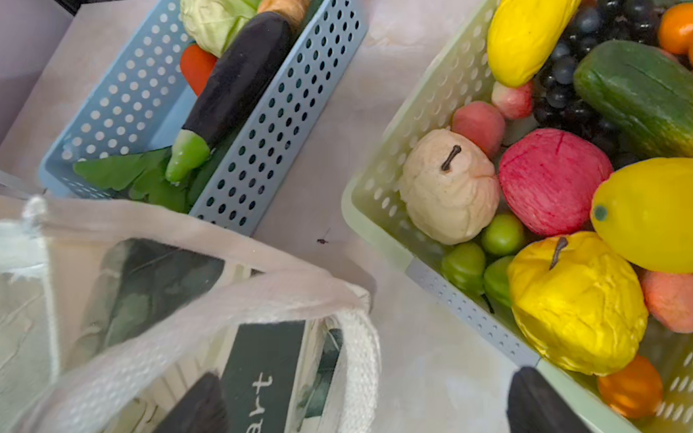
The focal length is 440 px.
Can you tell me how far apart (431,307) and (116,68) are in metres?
0.38

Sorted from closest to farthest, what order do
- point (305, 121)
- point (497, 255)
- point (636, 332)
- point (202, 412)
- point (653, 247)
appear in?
1. point (202, 412)
2. point (653, 247)
3. point (636, 332)
4. point (497, 255)
5. point (305, 121)

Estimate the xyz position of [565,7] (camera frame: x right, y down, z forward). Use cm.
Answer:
(14.9, -13.4, 27.7)

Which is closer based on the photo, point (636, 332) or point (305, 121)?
point (636, 332)

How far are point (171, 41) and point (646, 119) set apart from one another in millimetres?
456

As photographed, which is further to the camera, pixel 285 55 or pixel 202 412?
pixel 285 55

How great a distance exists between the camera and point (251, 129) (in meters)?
0.35

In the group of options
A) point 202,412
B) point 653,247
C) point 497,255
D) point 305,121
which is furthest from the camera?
point 305,121

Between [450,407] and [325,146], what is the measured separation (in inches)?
8.84

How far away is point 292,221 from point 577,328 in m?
0.24

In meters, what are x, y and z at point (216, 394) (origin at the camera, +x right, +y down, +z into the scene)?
(-0.026, 0.033, 0.097)

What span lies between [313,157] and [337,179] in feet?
0.11

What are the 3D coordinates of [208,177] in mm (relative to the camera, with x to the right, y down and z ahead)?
(-109, -31, 355)

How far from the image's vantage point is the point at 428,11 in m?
0.42

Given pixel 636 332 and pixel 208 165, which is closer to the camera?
pixel 636 332

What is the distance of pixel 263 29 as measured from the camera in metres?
0.36

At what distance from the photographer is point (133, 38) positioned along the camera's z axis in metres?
0.45

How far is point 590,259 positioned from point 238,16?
1.210 ft

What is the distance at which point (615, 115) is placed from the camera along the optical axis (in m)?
0.26

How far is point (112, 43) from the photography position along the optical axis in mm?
609

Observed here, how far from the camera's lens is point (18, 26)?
0.67m

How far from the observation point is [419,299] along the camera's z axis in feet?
1.12

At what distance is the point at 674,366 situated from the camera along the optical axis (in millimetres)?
260
